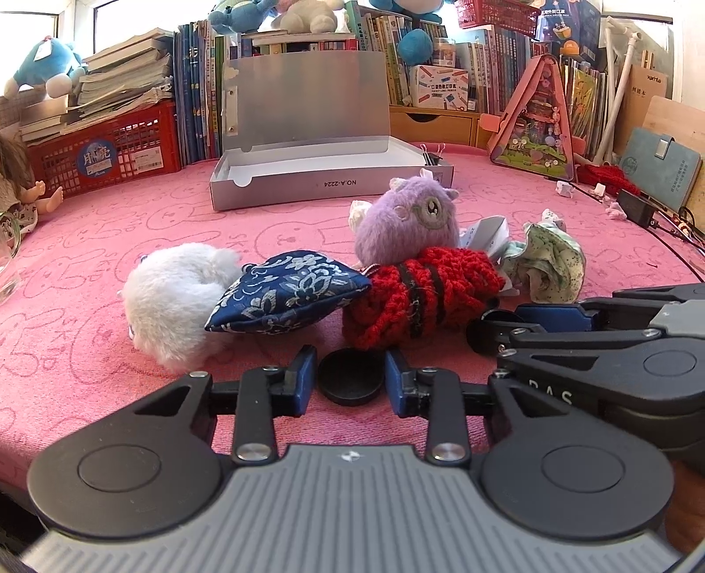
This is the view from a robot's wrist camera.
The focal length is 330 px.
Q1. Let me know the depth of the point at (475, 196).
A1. Approximately 40 centimetres

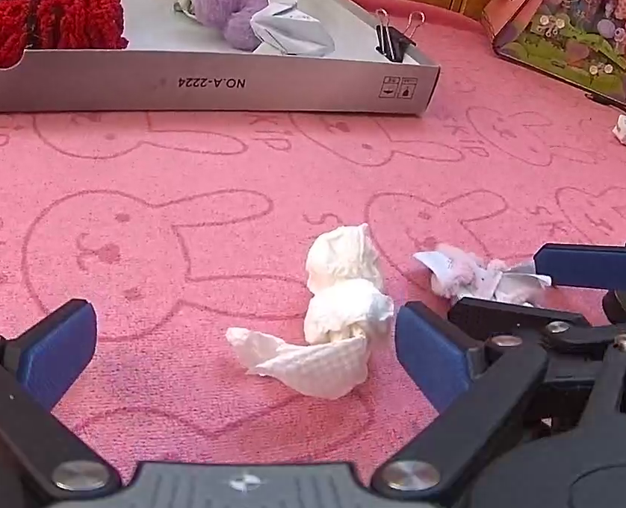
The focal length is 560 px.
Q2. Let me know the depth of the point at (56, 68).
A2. Approximately 24 centimetres

